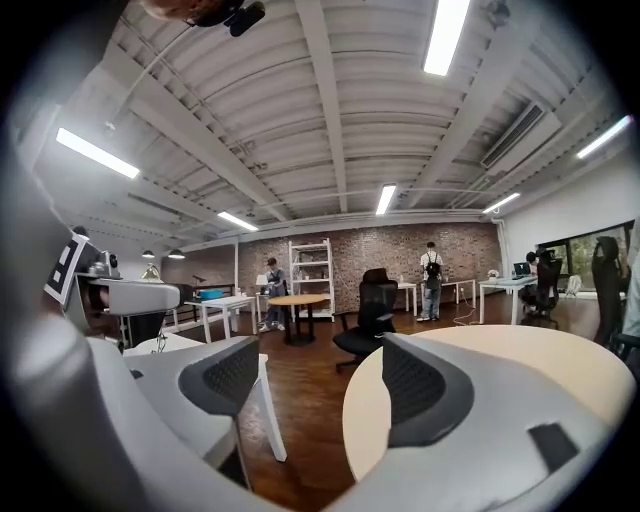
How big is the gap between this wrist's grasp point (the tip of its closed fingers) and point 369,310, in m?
1.744

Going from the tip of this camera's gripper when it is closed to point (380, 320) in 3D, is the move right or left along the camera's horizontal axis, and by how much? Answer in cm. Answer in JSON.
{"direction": "right", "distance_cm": 50.4}

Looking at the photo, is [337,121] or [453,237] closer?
[337,121]

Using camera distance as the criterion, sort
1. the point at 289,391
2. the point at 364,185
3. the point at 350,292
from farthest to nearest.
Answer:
the point at 350,292 → the point at 364,185 → the point at 289,391

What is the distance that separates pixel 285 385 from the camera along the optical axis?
1.293 meters

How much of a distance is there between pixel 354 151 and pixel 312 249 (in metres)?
2.666

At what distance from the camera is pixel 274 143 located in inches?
71.41

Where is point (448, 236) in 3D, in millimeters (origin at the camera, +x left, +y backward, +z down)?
(-3835, -3752, -674)

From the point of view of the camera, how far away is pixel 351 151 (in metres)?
2.097

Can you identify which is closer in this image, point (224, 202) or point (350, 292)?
point (224, 202)

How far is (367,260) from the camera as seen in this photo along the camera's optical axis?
160.35 inches

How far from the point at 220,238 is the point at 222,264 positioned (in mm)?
945

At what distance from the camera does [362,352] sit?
3.996 ft

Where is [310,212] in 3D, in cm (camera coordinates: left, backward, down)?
(32.8, -429.7, -135.5)

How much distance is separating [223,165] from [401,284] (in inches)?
171.51

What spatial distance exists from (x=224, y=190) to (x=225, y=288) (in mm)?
3263

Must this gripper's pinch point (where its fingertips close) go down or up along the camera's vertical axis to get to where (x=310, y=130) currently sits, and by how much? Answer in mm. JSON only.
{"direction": "up", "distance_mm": 1769}

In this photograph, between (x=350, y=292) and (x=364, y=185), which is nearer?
(x=364, y=185)

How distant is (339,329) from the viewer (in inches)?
114.34

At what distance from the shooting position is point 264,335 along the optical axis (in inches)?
105.74

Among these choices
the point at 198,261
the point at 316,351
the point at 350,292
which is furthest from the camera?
the point at 198,261

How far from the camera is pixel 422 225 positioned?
3.909m

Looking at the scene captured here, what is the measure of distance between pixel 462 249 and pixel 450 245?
48.3 centimetres

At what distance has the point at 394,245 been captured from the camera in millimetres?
3990

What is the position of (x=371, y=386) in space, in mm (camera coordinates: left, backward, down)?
(-158, -381, 407)

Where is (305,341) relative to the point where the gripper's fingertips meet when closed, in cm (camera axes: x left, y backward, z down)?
(27.5, -231.8, 138.9)

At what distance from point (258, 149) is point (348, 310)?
4114 millimetres
